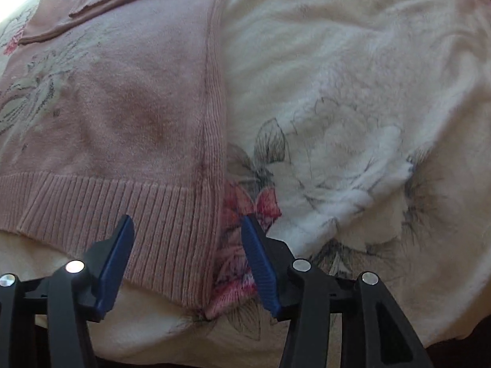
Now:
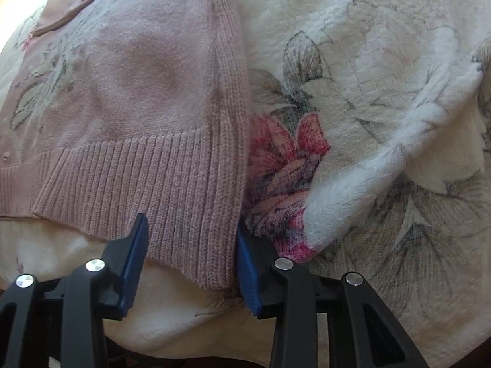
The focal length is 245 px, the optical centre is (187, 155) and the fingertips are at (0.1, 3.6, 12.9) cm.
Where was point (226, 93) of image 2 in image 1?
[209, 166]
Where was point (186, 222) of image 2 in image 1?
[170, 258]
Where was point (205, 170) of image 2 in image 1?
[189, 222]
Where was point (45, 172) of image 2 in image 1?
[27, 192]
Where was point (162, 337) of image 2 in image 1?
[138, 347]
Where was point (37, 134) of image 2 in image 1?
[19, 151]
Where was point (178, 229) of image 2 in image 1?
[161, 262]
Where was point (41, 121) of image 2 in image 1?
[23, 140]
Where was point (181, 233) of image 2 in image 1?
[164, 266]
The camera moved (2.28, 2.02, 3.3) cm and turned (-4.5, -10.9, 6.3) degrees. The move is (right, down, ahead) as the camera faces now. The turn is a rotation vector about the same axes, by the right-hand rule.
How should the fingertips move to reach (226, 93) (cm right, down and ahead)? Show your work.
Same point in image 1: (209, 166)
Lens distortion: small
With the camera's turn undone = (209, 166) rotated by (4.5, 10.9, -6.3) degrees = (257, 142)
Parallax in y = 142 − 93 = 49 px
Pixels from centre = 142 − 155 = -13 px
Depth = (focal length × move down − pixels from centre × move ahead) ÷ parallax = (245 × 2.02 − (-13) × 3.3) ÷ 49 = (494.9 − (-42.9)) ÷ 49 = 537.8 ÷ 49 = 11.0 cm
Right of the camera = (x − centre x) × depth ÷ focal length = (226 − 187) × 11.0 ÷ 245 = 1.8 cm
Down from the camera = (y − centre y) × depth ÷ focal length = (93 − 155) × 11.0 ÷ 245 = -2.8 cm
Offset = (right, down, depth) − fingertips = (1.8, -2.8, 11.0) − (0.1, 3.6, 12.9) = (1.7, -6.4, -1.9) cm
Would the fingertips close on that exact spot? no
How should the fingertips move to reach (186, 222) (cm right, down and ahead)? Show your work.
Same point in image 1: (170, 258)
Lens distortion: small
With the camera's turn undone = (170, 258) rotated by (4.5, 10.9, -6.3) degrees = (227, 236)
Parallax in x = 227 − 186 = 41 px
Pixels from centre = 227 − 187 = 40 px
Depth = (focal length × move right − pixels from centre × move ahead) ÷ parallax = (245 × 2.28 − 40 × 3.3) ÷ 41 = (558.6 − 132) ÷ 41 = 426.6 ÷ 41 = 10.4 cm
Right of the camera = (x − centre x) × depth ÷ focal length = (186 − 187) × 10.4 ÷ 245 = 0.0 cm
Down from the camera = (y − centre y) × depth ÷ focal length = (222 − 155) × 10.4 ÷ 245 = 2.8 cm
Offset = (right, down, depth) − fingertips = (0.0, 2.8, 10.4) − (0.1, 3.6, 12.9) = (-0.1, -0.8, -2.5) cm
Would the fingertips close on that exact spot? maybe
